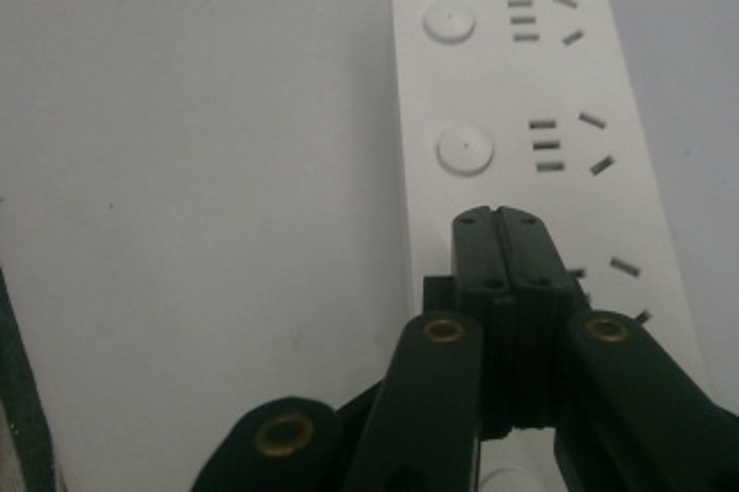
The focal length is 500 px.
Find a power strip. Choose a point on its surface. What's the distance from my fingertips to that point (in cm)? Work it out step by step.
Where the fingertips would meet: at (477, 246), depth ≈ 11.2 cm
Power strip: at (522, 131), depth ≈ 13.6 cm
Forward = object depth − fingertip depth = 13.6 − 11.2 = 2.4 cm
Right of the fingertips ≈ 1.4 cm
Down from the fingertips ≈ -3.0 cm
Total distance = √(forward² + right² + down²) = √(2.4² + 1.4² + (-3.0)²) = 4.1 cm
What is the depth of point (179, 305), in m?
0.143
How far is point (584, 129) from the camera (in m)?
0.137
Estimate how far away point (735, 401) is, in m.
0.146
